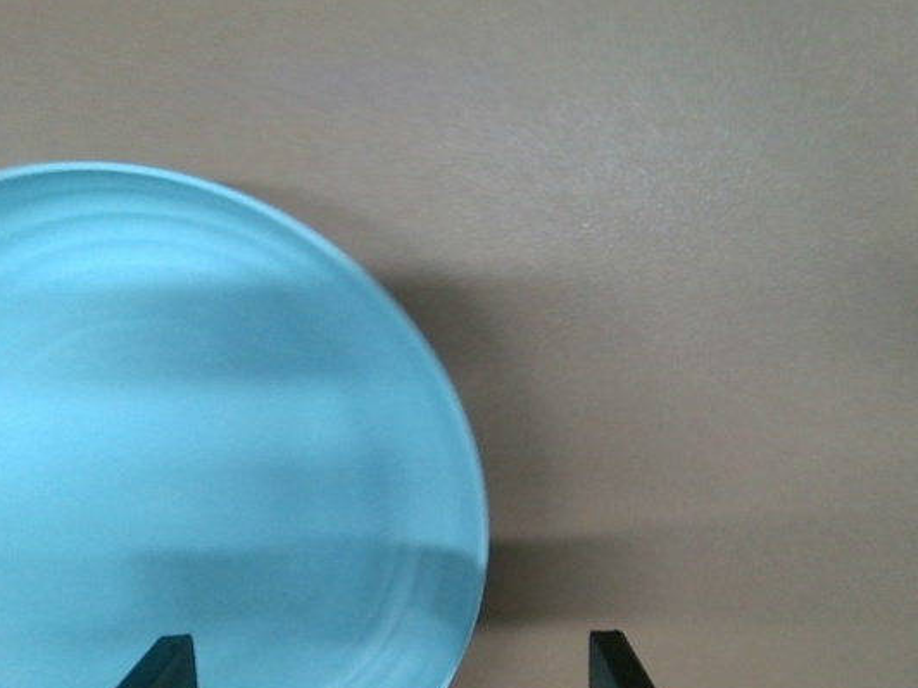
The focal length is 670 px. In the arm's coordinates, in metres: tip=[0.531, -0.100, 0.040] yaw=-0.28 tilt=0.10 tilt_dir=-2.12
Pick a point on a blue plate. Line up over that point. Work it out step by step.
Blue plate: pixel (168, 421)
Spot straight below the gripper: (405, 570)
Error right in the picture ≈ -0.068 m
Error up in the picture ≈ 0.046 m
Picture right, in the arm's axes = (cos(yaw), sin(yaw)) = (cos(-0.28), sin(-0.28)) = (0.961, -0.276)
Picture up, in the arm's axes = (-sin(yaw), cos(yaw)) = (0.276, 0.961)
Move = error right × picture right + error up × picture up = -0.068 × (0.961, -0.276) + 0.046 × (0.276, 0.961) = (-0.053, 0.063) m
New position = tip + move = (0.531, -0.100) + (-0.053, 0.063) = (0.478, -0.037) m
Distance to move = √((-0.053)² + 0.063²) = 0.082 m
Already lined up (within 0.02 m)? 0.082 ≥ 0.02, so no
